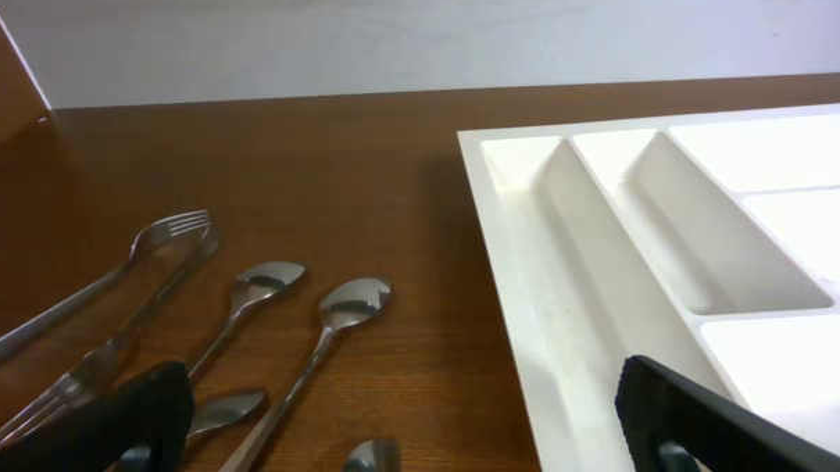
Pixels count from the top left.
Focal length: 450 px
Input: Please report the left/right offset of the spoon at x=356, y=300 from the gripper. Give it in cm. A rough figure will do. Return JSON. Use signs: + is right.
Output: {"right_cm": -4}
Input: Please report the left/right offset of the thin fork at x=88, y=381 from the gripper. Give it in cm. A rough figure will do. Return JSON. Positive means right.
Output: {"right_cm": -20}
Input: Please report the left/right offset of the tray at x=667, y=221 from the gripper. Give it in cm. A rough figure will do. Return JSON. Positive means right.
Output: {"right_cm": 21}
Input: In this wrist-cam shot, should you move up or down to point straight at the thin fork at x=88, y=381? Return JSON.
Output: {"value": "down"}
